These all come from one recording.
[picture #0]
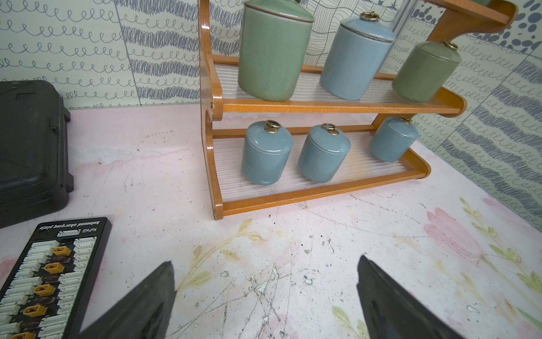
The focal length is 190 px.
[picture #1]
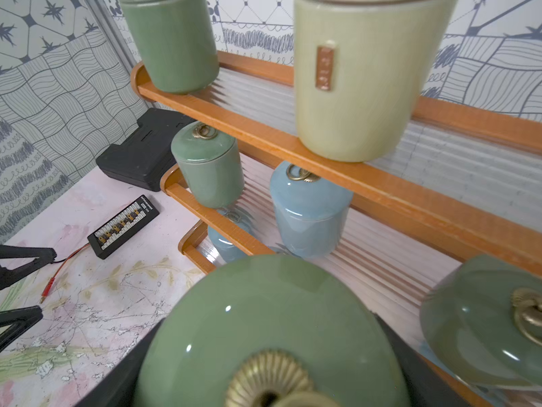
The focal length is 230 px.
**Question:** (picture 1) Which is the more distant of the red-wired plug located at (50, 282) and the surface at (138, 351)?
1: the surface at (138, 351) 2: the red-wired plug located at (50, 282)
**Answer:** 2

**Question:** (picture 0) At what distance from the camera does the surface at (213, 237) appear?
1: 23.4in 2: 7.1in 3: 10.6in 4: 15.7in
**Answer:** 3

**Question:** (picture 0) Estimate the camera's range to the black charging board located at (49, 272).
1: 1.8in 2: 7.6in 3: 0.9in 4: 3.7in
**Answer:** 2

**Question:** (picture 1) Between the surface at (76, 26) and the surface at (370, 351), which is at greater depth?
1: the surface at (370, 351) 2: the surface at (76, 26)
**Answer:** 2

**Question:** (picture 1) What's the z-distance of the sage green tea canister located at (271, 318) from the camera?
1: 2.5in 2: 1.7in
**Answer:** 1

